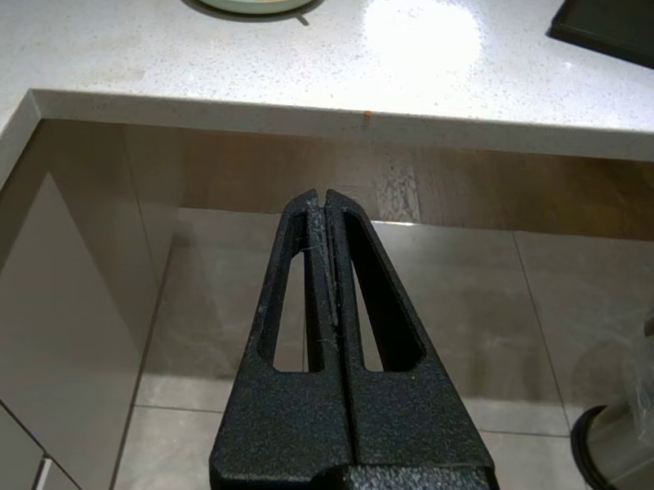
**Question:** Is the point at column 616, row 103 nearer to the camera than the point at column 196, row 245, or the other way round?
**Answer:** The point at column 616, row 103

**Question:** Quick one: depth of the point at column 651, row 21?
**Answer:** 27.7 in

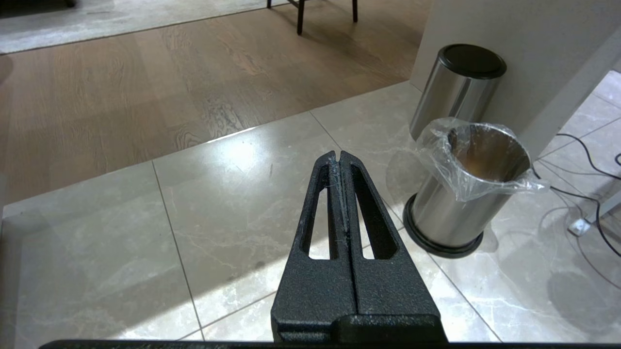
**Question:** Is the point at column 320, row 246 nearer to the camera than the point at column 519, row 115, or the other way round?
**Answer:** The point at column 320, row 246

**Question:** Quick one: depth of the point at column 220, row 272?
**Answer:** 32.2 in

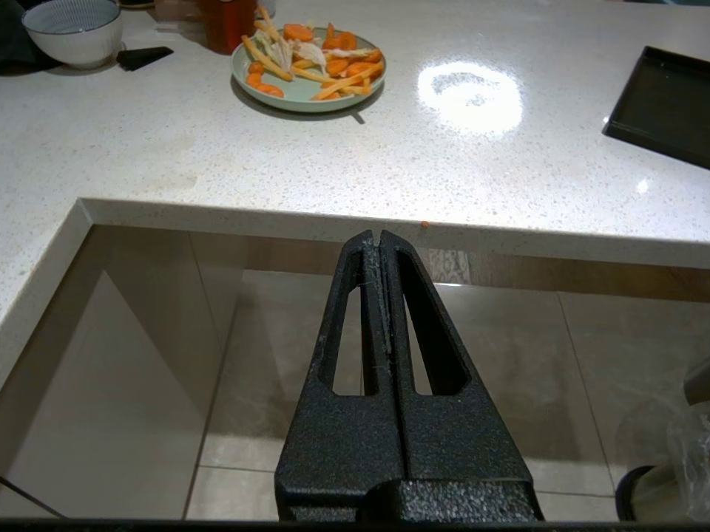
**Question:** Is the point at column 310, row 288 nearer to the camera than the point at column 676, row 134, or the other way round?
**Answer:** The point at column 676, row 134

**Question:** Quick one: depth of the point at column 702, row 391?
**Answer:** 50.5 in

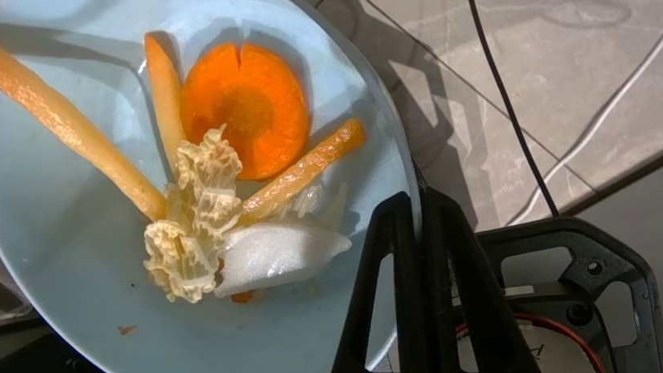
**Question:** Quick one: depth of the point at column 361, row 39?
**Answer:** 25.0 in

